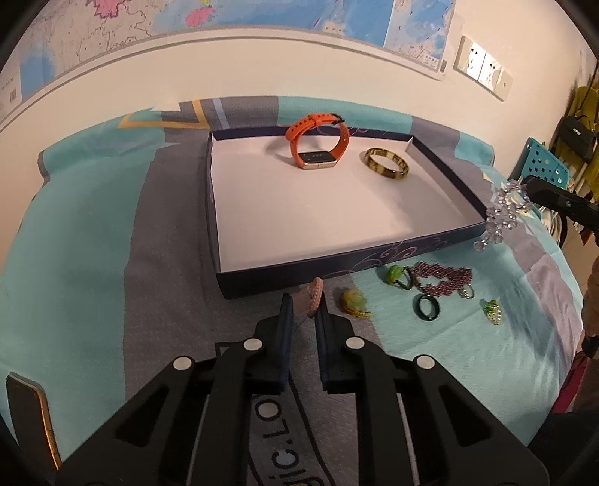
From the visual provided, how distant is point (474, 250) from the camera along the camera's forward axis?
0.681 ft

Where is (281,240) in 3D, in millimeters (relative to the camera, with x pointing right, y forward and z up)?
(-16, 176, 1)

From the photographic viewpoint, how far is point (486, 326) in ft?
0.486

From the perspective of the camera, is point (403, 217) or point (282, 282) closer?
point (282, 282)

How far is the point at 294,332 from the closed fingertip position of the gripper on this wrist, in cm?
2.2

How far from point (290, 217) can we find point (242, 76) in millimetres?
233

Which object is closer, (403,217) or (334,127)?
(403,217)

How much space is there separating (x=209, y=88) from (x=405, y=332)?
0.365 metres

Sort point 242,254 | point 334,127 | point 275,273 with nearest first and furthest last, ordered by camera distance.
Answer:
point 275,273 → point 242,254 → point 334,127

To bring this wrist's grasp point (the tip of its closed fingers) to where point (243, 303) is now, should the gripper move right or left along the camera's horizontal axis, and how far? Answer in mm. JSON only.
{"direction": "left", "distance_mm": 37}

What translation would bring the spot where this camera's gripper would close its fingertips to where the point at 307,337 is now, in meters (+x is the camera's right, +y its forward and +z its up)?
(0.004, 0.003, -0.024)

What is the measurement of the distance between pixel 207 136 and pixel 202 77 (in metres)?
0.092

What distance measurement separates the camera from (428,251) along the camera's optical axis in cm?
19.1

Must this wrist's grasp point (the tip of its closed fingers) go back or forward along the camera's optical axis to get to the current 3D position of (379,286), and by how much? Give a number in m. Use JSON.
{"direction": "forward", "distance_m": 0.033}

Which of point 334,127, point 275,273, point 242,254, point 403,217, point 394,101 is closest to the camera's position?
point 275,273

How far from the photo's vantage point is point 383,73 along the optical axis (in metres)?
0.294

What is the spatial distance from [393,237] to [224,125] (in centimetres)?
26.9

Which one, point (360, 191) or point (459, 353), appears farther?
point (360, 191)

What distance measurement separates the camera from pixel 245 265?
0.156 metres

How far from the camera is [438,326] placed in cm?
14.6

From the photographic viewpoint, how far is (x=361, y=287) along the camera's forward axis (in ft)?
0.528

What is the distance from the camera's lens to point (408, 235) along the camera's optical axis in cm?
20.2

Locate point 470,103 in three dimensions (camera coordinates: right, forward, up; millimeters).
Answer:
(393, 356, 322)

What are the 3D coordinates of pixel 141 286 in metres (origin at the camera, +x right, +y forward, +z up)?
(-0.113, 0.132, -0.032)

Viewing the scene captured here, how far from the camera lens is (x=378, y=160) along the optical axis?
28.4 centimetres

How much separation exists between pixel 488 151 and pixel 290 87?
571mm

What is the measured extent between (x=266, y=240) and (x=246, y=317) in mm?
62
